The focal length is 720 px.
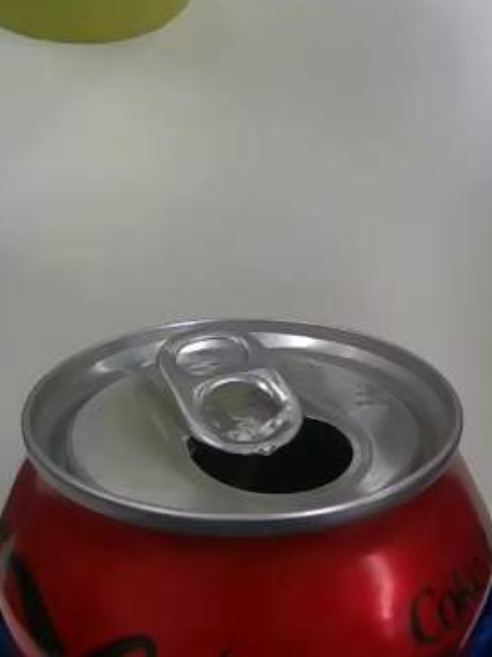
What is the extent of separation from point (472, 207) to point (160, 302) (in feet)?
0.64

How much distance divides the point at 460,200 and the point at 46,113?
241mm

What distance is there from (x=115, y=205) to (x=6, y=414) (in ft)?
0.41

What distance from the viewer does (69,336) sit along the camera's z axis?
32.8 cm

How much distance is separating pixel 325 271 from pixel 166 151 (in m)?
0.11

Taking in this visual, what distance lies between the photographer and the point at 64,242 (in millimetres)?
354

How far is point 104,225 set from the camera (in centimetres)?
36.4

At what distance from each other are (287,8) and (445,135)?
0.14 metres

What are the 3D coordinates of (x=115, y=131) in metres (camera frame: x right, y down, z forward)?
(-0.073, -0.109, 0.398)

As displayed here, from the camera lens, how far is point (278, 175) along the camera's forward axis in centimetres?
40.3

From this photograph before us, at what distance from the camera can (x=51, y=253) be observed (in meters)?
0.35

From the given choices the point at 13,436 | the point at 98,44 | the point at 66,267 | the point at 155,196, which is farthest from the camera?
the point at 98,44

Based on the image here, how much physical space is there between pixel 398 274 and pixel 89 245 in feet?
0.53

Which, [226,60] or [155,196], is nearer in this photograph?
[155,196]

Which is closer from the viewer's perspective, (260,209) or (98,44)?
(260,209)

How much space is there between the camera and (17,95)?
401mm

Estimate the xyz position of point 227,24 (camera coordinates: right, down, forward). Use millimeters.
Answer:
(-12, -196, 464)

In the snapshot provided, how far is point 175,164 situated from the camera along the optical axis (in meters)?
0.39

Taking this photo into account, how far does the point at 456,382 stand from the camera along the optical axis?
13.86 inches

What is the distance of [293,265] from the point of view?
371 mm

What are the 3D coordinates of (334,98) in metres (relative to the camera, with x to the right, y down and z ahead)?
(0.055, -0.142, 0.445)

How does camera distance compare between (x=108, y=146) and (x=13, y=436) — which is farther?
(x=108, y=146)

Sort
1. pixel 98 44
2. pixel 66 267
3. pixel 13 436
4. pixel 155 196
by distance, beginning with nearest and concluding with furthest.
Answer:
pixel 13 436
pixel 66 267
pixel 155 196
pixel 98 44
